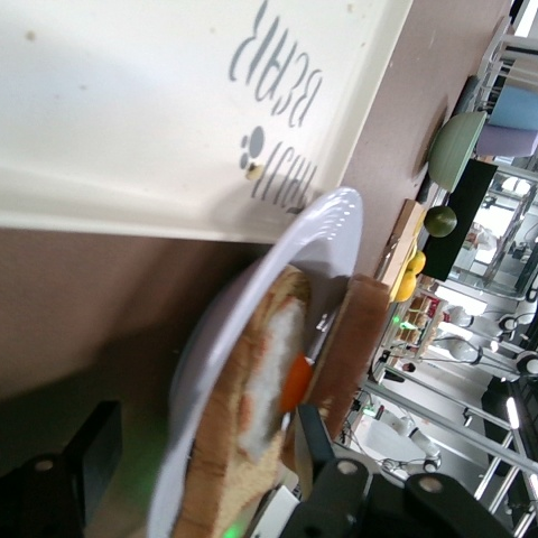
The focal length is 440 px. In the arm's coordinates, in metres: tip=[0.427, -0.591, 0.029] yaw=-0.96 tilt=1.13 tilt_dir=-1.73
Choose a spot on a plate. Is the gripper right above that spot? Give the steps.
Plate: pixel (323, 262)
Where the gripper would land: (193, 428)
Offset right in the picture ≈ 0.137 m
Offset up in the picture ≈ -0.023 m, ignoring height (the point only appears above the landing spot because of the viewpoint)
Picture right, in the arm's axes = (cos(yaw), sin(yaw)) = (cos(-0.96), sin(-0.96)) = (0.574, -0.819)
Picture up, in the arm's axes = (-sin(yaw), cos(yaw)) = (0.819, 0.574)
Move = offset right × picture right + offset up × picture up = 0.137 × (0.574, -0.819) + (-0.023) × (0.819, 0.574) = (0.060, -0.125) m
Target = tip + move = (0.427, -0.591) + (0.060, -0.125) = (0.487, -0.716) m
Length of the move = √(0.060² + (-0.125)²) = 0.139 m
Lined up (within 0.02 m)? 0.139 ≥ 0.02, so no
